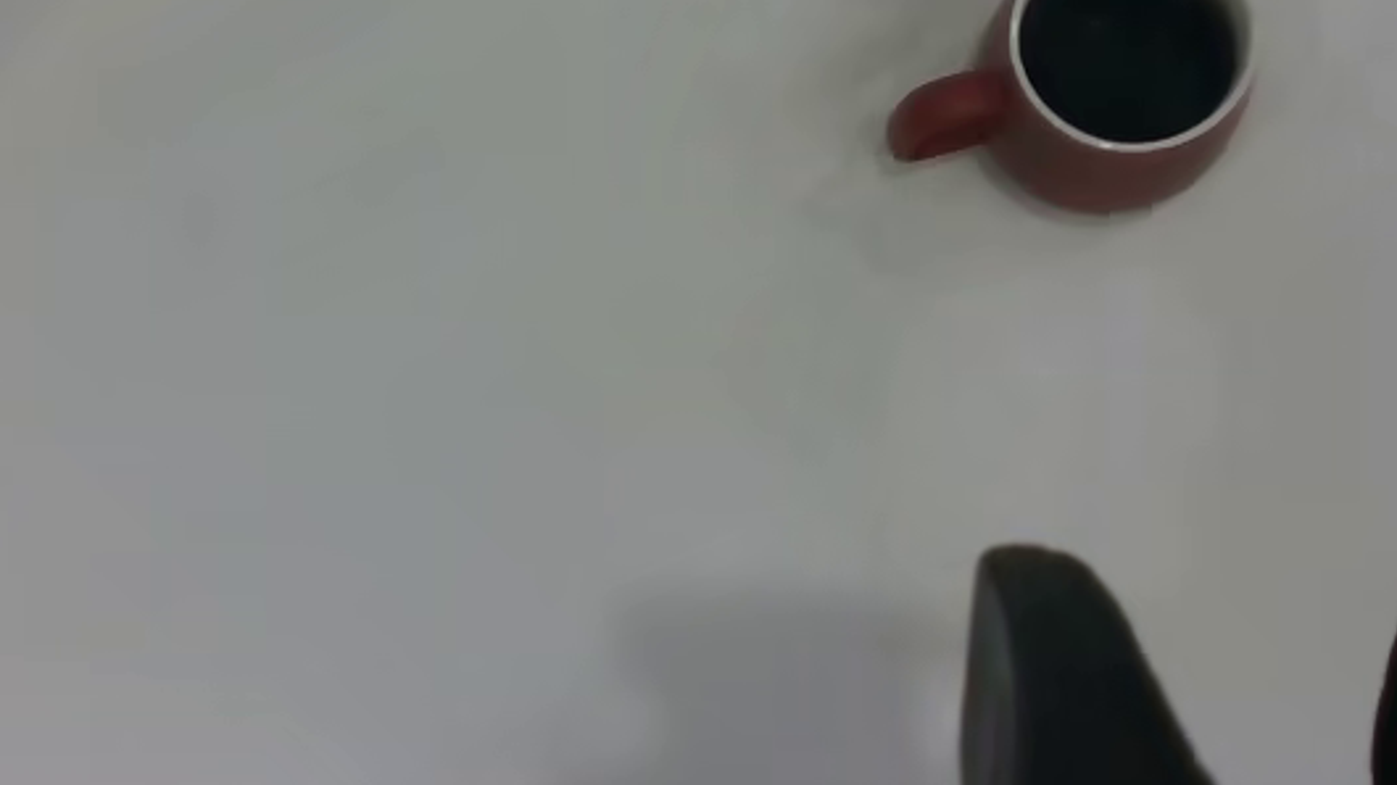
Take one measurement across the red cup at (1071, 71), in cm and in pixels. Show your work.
Physical size ≈ 9.2 cm
Edges: (1003, 6), (1190, 184)
Size in the image = √((1190 − 1003)² + (184 − 6)²) = 258 px
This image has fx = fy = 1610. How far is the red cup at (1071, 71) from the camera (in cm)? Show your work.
Depth = focal length × physical size / size in the image = 1610 × 9.2 / 258 = 57.4 cm
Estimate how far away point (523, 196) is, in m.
0.657
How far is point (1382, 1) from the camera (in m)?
0.614
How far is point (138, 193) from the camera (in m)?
0.684
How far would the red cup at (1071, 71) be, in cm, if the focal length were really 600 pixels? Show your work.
Depth = focal length × physical size / size in the image = 600 × 9.2 / 258 = 21.4 cm
